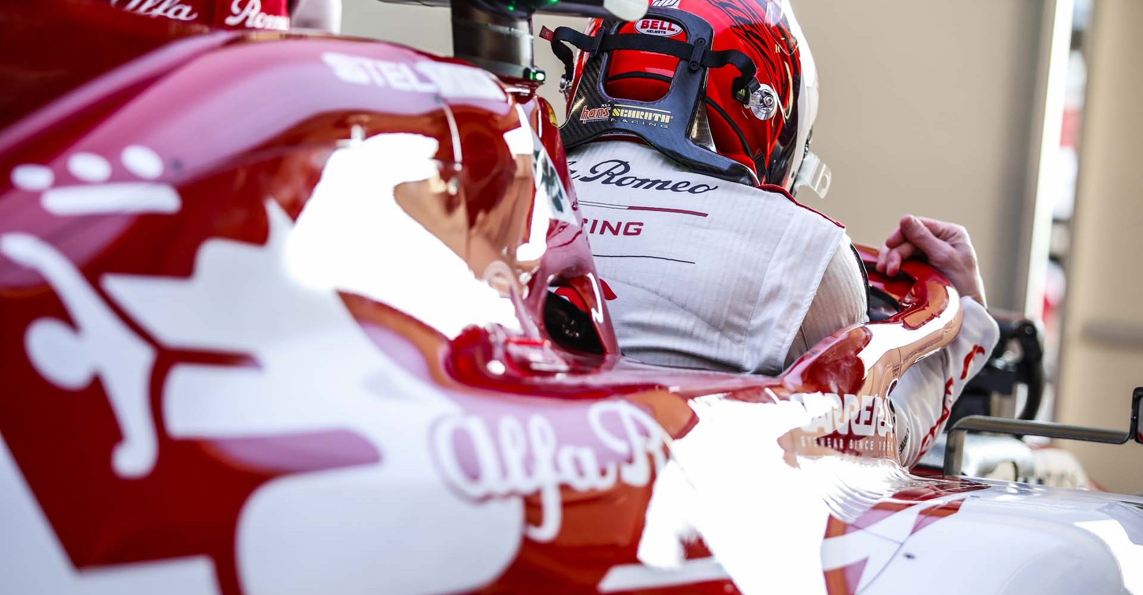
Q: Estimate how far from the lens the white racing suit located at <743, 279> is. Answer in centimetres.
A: About 175.9 cm from the camera.
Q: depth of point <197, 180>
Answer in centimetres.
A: Close to 117.0 cm.
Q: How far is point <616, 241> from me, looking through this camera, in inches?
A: 71.1 in, roughly.
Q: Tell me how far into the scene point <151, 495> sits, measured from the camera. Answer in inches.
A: Somewhere near 44.1 in.
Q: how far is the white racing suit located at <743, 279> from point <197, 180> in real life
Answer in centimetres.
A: About 75.5 cm.
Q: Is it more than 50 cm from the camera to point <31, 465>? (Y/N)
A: Y
